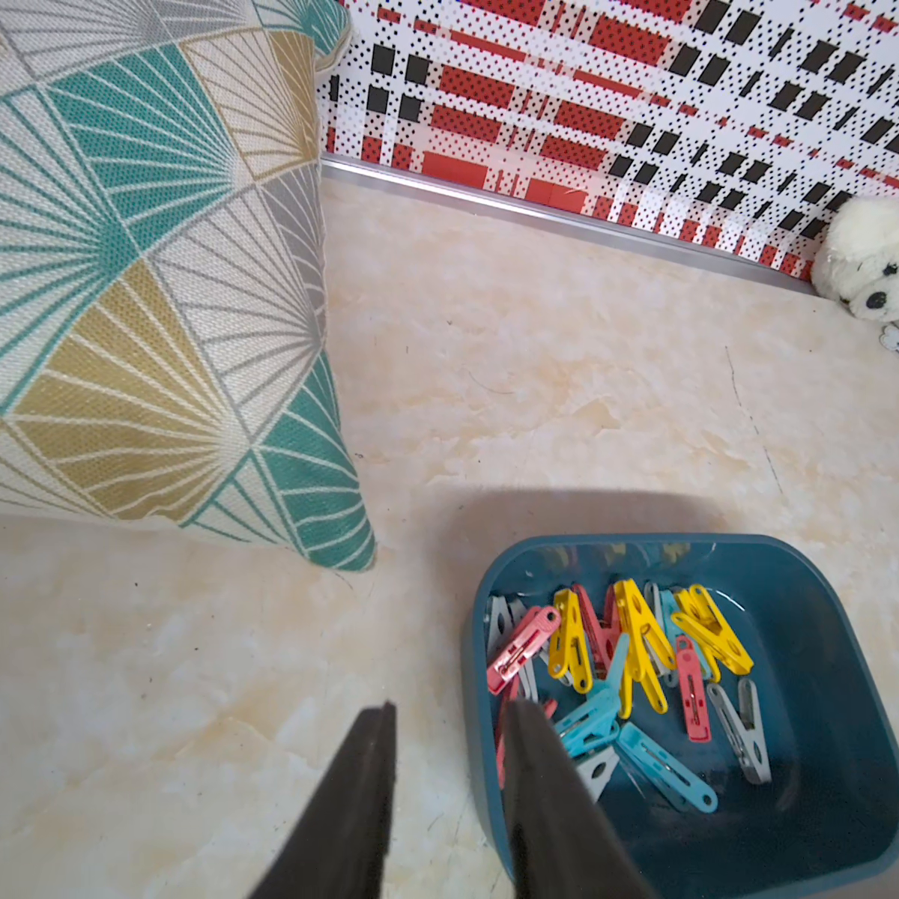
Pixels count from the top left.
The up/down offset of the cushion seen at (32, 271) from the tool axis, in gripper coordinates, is 5.9 cm up.
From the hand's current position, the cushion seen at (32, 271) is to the left.
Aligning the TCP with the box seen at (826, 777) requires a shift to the right.
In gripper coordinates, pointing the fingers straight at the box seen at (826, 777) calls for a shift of 23.5 cm right and 22.6 cm down.
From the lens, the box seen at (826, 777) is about 31.3 cm away.
